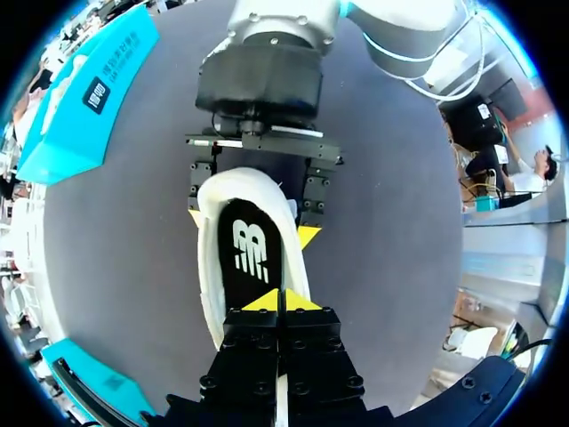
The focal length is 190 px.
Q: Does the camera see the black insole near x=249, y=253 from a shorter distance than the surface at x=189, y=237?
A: Yep.
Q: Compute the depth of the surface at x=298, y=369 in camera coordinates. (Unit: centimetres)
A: That's 5.2 centimetres.
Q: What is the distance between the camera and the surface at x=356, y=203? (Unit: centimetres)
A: Approximately 22.0 centimetres.
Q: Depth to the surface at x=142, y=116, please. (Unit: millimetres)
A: Close to 205 millimetres.
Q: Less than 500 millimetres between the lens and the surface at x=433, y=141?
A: Yep.
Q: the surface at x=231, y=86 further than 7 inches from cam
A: Nope.
